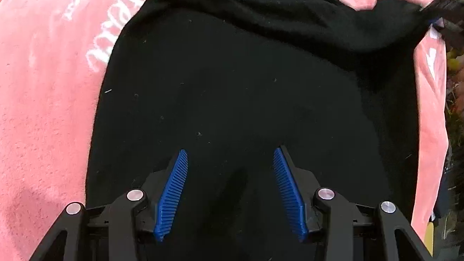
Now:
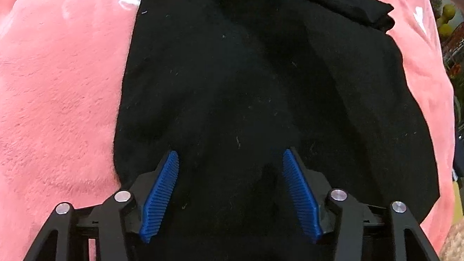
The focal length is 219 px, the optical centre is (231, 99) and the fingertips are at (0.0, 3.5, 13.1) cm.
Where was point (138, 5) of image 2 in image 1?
[107, 63]
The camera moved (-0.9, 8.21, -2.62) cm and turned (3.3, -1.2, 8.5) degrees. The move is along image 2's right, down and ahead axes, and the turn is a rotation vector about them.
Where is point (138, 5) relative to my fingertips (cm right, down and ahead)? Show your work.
Same point in image 1: (107, 63)
Lens distortion: too large to triangulate
Estimated depth ~ 17.8 cm
Right of the camera ~ -8.6 cm
Down from the camera ~ -8.7 cm
From the fingertips = (right, down, depth) - fingertips = (-8.6, -8.7, 17.8) - (0.0, 3.5, 13.1) = (-8.6, -12.2, 4.7) cm
Between the fingers? no
